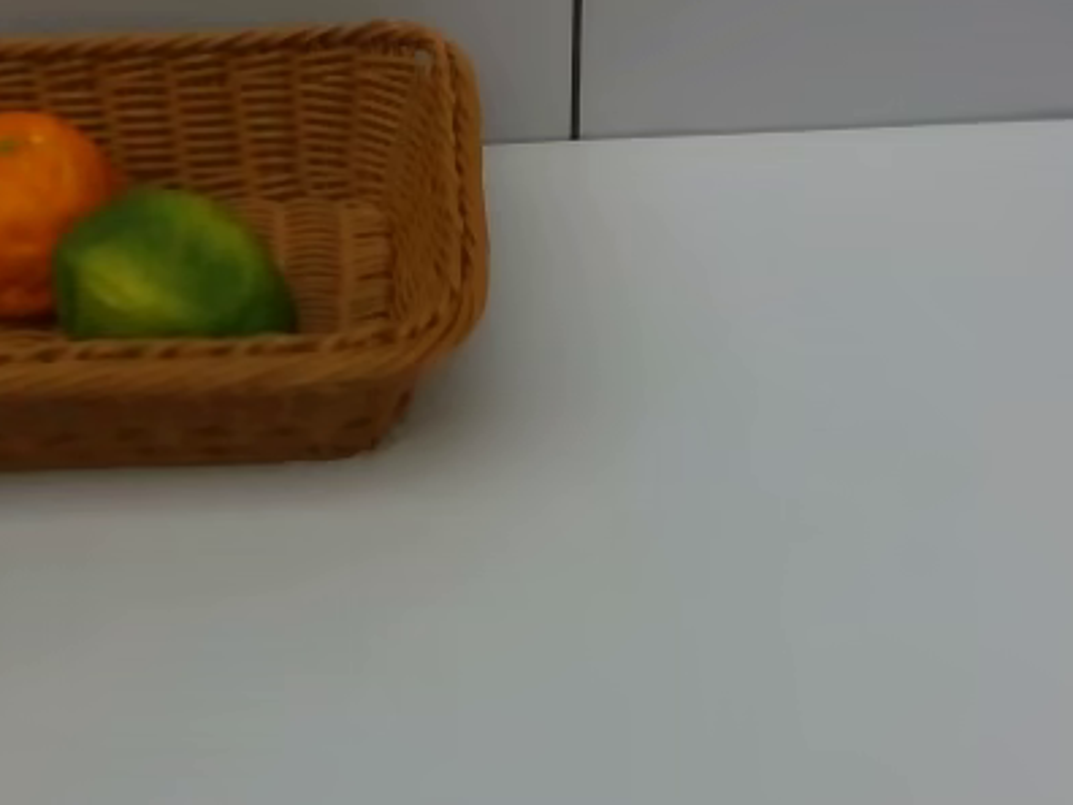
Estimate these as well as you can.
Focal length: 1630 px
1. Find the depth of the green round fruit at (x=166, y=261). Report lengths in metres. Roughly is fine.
0.51 m
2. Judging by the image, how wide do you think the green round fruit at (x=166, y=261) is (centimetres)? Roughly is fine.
7 cm
